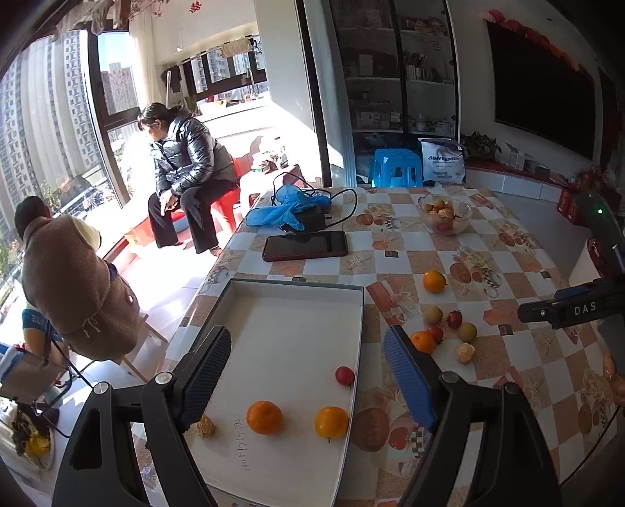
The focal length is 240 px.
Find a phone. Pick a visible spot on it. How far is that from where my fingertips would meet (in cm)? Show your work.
Where the fingertips would meet: at (306, 328), depth ≈ 13.1 cm
Phone: at (326, 243), depth ≈ 45.5 cm
Forward = object depth − fingertip depth = 45.5 − 13.1 = 32.4 cm
Right of the fingertips ≈ 3.8 cm
Down from the fingertips ≈ -7.7 cm
Straight-line distance = √(forward² + right² + down²) = √(32.4² + 3.8² + (-7.7)²) = 33.5 cm
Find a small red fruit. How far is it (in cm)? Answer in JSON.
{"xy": [343, 374], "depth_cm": 24.4}
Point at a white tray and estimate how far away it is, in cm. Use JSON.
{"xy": [293, 333], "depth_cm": 31.7}
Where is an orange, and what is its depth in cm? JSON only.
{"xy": [263, 418], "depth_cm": 20.0}
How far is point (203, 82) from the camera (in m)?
1.747
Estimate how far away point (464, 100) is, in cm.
134.0
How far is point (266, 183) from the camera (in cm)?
119.1
